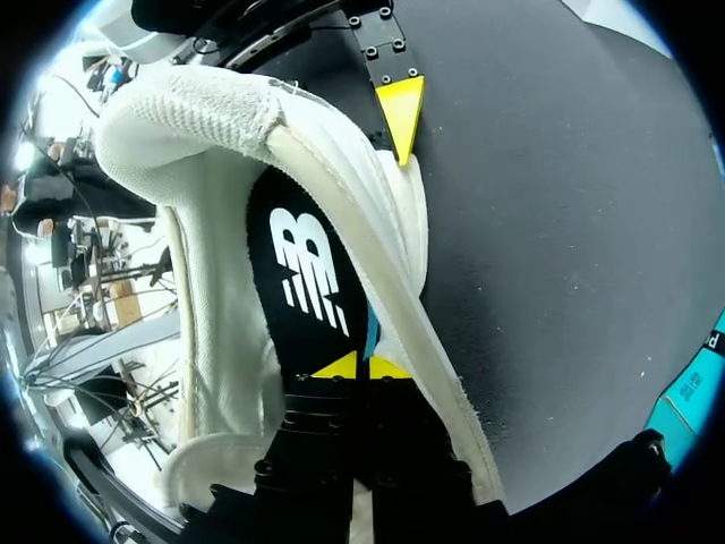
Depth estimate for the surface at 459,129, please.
Approximately 10.5cm.

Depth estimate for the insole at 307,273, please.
Approximately 11.2cm.

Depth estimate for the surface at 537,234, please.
Approximately 10.0cm.

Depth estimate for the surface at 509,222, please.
Approximately 10.5cm.

